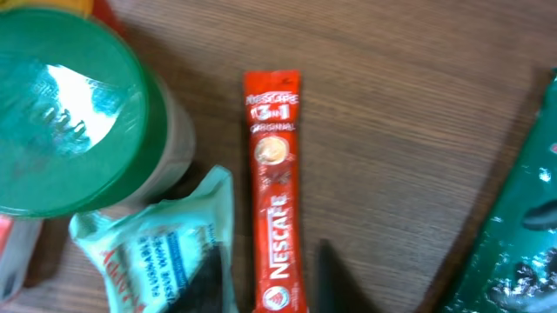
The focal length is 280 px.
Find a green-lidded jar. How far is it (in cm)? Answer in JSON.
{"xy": [97, 138], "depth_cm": 8.7}
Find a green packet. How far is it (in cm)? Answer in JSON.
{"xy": [145, 249], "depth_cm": 13.1}
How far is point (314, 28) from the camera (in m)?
0.188
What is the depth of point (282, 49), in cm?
18.4
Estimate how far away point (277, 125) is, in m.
0.168
